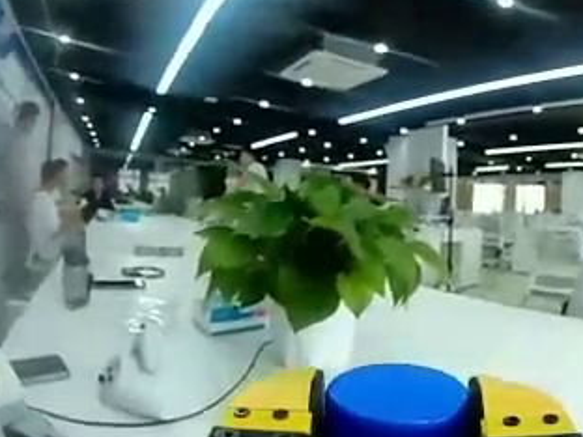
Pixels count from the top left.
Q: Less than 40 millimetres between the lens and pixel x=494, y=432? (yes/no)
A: No.
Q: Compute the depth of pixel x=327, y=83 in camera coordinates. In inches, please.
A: About 174.3 inches from the camera.
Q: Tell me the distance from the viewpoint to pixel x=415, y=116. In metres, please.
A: Estimated at 4.876 metres.
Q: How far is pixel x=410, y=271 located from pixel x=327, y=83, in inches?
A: My estimate is 166.2 inches.
